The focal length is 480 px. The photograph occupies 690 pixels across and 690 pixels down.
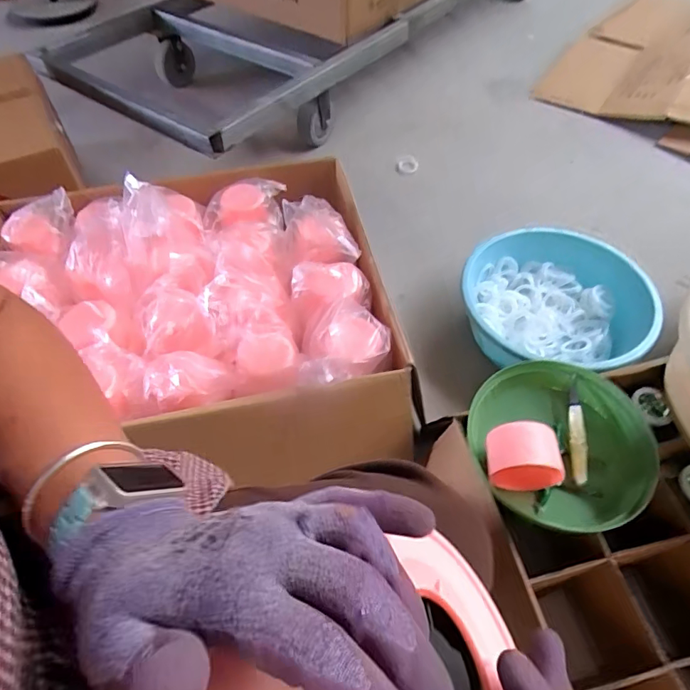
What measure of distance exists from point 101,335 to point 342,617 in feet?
2.125

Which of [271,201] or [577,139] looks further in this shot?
[577,139]

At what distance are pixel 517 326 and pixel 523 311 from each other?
3.7cm

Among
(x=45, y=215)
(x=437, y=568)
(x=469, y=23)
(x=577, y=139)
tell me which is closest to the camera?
(x=437, y=568)

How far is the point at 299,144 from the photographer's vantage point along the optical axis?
146.7 centimetres

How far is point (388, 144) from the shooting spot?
1.380 meters

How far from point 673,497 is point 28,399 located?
75.7 centimetres

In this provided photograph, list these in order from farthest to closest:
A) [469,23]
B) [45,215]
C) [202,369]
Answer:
[469,23]
[45,215]
[202,369]

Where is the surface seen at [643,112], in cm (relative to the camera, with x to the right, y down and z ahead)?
(91.6, -71.3, 146.8)

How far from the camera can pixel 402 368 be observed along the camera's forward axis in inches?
26.29

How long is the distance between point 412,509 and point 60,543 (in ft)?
0.526

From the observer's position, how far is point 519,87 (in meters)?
1.404

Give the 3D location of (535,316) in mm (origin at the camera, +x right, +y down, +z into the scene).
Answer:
(387, -58, 969)

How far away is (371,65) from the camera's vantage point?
148.7 cm

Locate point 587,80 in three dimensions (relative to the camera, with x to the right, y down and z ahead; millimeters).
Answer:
(778, -851, 1535)

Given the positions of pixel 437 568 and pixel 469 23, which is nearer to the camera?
pixel 437 568

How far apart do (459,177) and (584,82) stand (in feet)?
1.752

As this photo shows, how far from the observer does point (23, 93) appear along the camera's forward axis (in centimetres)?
123.2

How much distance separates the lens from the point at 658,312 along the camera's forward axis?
2.785 feet

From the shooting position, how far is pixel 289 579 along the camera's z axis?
0.173m

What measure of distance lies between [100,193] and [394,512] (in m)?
0.961

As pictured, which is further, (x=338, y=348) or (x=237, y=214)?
(x=237, y=214)

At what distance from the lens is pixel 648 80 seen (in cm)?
154.1
